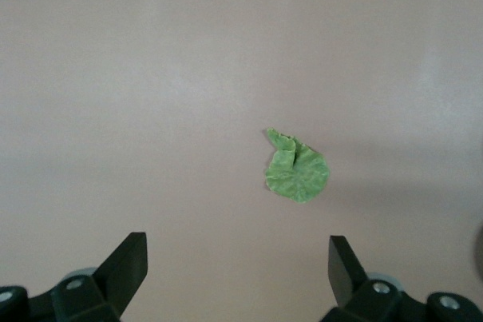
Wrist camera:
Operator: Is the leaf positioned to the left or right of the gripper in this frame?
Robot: right
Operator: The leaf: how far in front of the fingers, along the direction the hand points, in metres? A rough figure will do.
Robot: 0.41
